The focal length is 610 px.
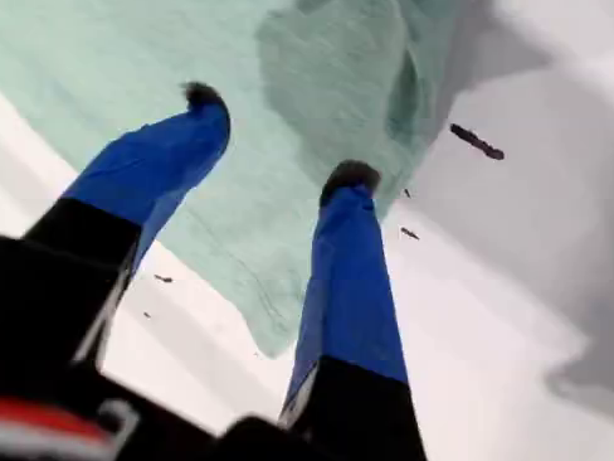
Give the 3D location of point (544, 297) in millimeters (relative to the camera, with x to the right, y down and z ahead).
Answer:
(72, 20, 186)

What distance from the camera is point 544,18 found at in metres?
0.146

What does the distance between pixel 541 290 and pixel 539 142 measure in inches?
1.92

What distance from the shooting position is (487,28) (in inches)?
6.11

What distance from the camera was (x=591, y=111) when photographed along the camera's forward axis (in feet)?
0.491

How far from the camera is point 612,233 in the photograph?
162 millimetres

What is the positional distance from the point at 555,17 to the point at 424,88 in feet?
0.125

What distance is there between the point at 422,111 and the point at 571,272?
0.207 ft

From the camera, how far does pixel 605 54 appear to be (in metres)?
0.142

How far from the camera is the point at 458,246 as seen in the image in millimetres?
193

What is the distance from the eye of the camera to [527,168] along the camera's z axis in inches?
6.53

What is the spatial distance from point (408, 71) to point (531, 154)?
0.040m

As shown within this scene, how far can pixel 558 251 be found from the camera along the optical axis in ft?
0.571

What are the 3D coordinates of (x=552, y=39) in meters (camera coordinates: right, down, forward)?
(0.059, -0.045, 0.147)

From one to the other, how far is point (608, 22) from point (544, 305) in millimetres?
85

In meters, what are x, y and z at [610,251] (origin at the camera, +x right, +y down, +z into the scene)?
(0.082, 0.006, 0.165)

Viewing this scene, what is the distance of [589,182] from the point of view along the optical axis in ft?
0.519
